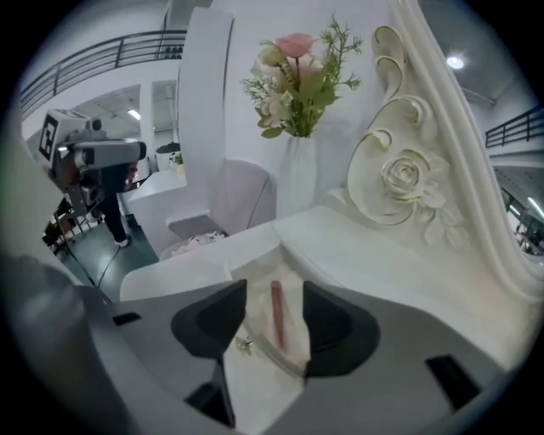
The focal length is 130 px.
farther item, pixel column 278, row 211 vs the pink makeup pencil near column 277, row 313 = Pixel column 278, row 211
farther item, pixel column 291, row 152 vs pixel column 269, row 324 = Pixel column 291, row 152
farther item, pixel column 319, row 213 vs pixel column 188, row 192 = Pixel column 188, row 192
